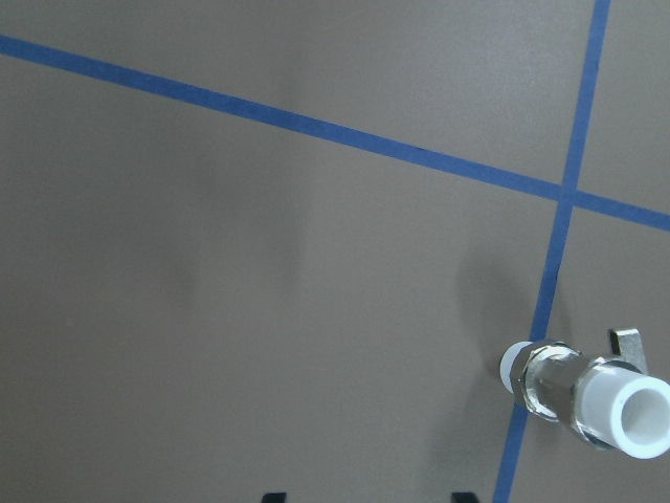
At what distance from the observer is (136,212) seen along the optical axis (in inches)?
10.72

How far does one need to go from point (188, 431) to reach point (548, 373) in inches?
7.72

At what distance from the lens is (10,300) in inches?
10.43

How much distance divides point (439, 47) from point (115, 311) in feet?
0.797

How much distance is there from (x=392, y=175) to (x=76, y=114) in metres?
0.181

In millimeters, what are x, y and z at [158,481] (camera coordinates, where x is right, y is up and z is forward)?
(-99, -128, 272)

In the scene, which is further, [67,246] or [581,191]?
[581,191]

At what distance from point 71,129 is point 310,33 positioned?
0.477ft

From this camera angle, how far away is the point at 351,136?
28.5 cm

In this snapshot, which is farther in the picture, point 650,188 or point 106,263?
point 650,188

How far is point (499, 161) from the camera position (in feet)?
0.968

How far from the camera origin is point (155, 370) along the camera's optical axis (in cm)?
27.3

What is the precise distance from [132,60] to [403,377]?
0.239m

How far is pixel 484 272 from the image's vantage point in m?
0.293

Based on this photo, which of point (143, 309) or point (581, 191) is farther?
point (581, 191)

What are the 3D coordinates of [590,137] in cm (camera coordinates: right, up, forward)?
(15.9, 7.2, 30.2)

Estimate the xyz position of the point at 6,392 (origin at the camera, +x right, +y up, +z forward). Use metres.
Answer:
(-0.179, -0.076, 0.264)

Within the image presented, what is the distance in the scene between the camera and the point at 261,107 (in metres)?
0.280

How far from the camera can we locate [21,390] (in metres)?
0.265

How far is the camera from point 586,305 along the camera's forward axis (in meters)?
0.300

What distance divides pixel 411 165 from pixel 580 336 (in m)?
0.148
